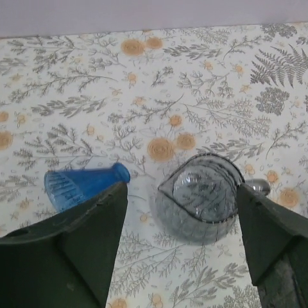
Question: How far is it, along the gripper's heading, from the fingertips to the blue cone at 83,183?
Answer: 6.7 centimeters.

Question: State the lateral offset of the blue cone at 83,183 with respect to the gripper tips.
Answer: 10.5 centimeters left.

